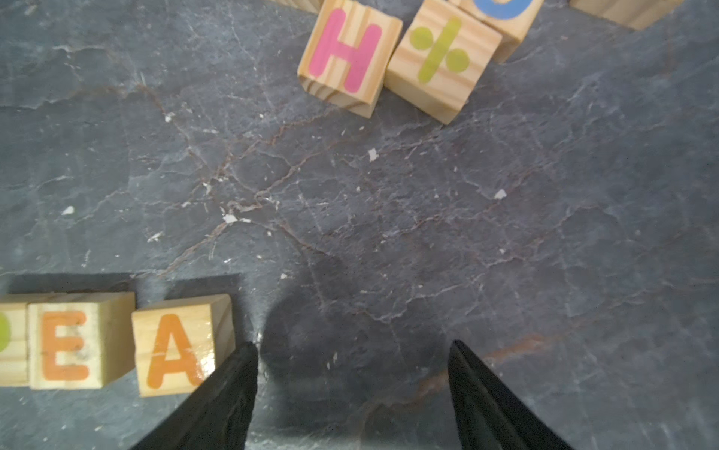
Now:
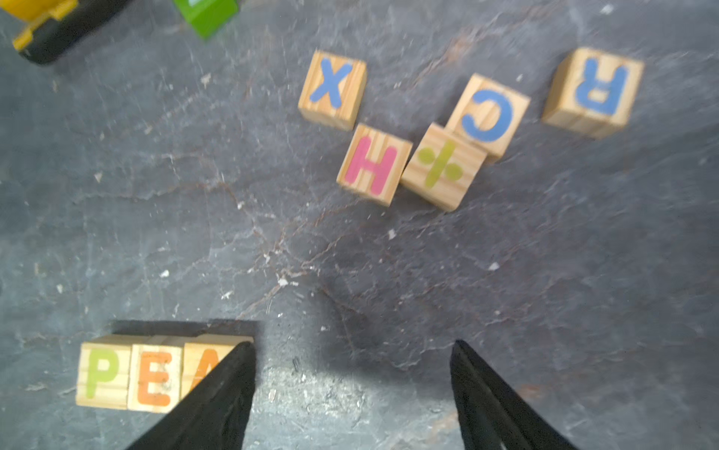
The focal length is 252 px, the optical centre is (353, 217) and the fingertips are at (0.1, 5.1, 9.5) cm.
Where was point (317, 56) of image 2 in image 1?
out of view
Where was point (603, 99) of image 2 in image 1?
out of view
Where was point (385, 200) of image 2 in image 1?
[364, 101]
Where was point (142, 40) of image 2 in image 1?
out of view
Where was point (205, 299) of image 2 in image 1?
[126, 243]
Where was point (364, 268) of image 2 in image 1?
[336, 198]
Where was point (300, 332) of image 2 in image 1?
[254, 281]
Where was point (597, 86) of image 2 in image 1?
out of view
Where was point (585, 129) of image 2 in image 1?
[623, 16]
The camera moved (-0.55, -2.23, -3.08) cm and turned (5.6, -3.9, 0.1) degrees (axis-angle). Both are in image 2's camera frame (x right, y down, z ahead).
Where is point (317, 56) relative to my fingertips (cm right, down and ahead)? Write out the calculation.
Match in image 1: out of view, so can't triangulate
Depth by eye ≈ 13.7 cm
Right of the camera ≈ -1.9 cm
Down from the camera ≈ -8.2 cm
Offset = (right, down, depth) - fingertips = (-1.9, -8.2, 13.7) - (0.1, 5.1, 9.5) = (-2.0, -13.3, 4.2) cm
Between the fingers? no
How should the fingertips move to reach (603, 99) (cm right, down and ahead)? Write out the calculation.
Match in image 1: out of view, so can't triangulate
Depth by eye ≈ 11.9 cm
Right of the camera ≈ 11.9 cm
Down from the camera ≈ -5.2 cm
Offset = (right, down, depth) - fingertips = (11.9, -5.2, 11.9) - (0.1, 5.1, 9.5) = (11.8, -10.3, 2.4) cm
Between the fingers? no
